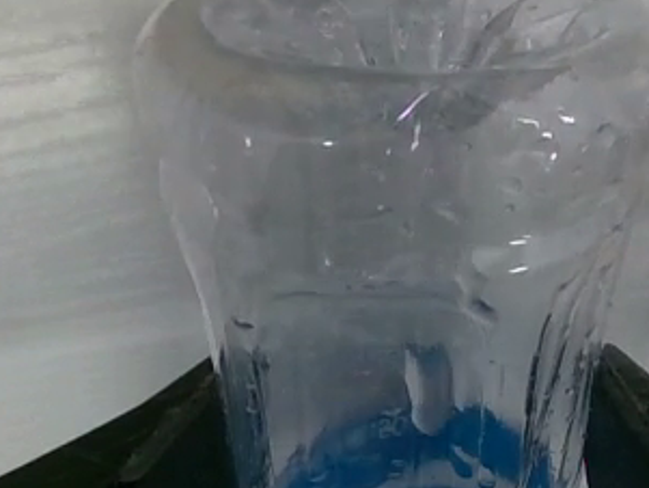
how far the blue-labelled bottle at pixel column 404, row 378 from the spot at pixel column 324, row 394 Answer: 1.3 centimeters
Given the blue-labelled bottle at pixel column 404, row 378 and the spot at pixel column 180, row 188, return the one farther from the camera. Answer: the spot at pixel column 180, row 188
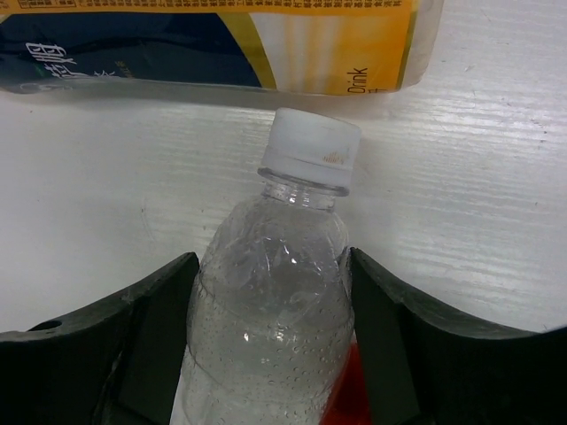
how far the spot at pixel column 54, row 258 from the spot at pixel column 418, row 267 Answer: 18.6 centimeters
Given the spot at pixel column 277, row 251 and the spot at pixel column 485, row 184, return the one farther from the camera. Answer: the spot at pixel column 485, row 184
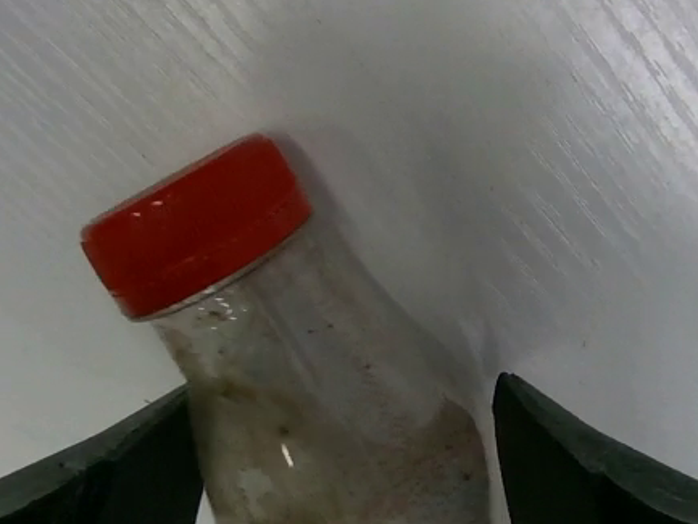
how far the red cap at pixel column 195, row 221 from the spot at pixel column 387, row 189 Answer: 4.7 centimeters
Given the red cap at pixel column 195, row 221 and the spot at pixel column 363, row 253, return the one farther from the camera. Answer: the spot at pixel column 363, row 253
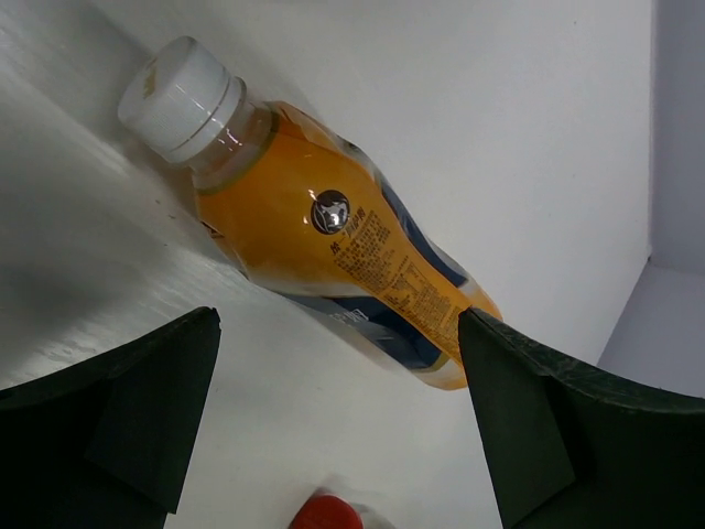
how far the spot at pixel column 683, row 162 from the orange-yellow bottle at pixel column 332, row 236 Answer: 69.9 centimeters
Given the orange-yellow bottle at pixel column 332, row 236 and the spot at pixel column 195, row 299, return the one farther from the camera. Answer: the spot at pixel column 195, row 299
